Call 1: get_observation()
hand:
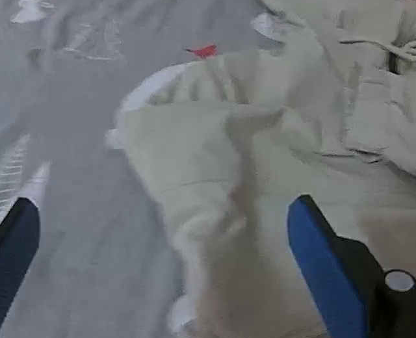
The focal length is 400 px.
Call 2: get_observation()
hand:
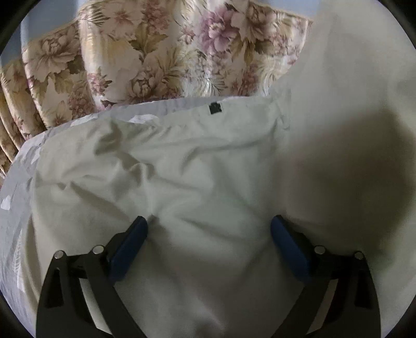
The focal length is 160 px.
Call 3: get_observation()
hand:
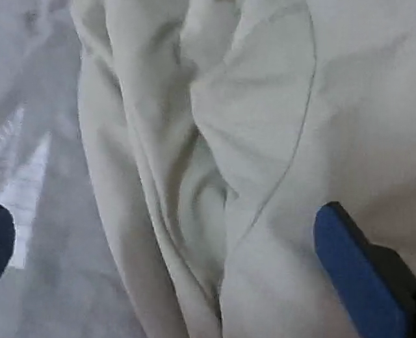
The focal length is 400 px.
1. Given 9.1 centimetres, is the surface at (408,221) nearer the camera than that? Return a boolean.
False
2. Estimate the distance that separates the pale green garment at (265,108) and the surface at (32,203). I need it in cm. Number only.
11.8
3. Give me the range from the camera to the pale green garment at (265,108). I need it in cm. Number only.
15.7
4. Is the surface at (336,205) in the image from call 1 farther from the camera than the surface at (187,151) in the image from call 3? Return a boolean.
True
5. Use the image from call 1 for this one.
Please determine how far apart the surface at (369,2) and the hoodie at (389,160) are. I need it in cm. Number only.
21.8
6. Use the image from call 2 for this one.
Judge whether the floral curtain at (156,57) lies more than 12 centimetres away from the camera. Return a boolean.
True
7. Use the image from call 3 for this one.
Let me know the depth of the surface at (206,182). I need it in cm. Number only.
16.3
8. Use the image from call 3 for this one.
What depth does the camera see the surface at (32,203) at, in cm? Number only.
18.2
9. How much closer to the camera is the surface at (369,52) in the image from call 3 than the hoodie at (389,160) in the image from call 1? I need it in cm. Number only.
10.2
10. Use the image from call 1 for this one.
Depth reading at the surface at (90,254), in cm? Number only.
22.2
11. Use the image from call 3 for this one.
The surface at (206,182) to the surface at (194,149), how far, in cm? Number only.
1.6
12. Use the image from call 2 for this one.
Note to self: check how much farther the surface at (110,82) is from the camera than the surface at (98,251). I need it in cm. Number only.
17.5
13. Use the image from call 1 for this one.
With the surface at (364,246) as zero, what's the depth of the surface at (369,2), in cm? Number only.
29.0
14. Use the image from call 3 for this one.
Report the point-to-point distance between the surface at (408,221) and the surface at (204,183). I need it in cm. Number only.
8.3
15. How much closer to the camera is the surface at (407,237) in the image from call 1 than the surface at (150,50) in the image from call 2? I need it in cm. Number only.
4.9
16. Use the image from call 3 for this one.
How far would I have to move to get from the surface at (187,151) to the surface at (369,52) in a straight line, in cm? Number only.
9.0
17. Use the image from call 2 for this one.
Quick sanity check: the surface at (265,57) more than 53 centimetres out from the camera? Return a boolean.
False
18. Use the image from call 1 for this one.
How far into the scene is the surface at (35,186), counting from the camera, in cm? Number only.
24.0
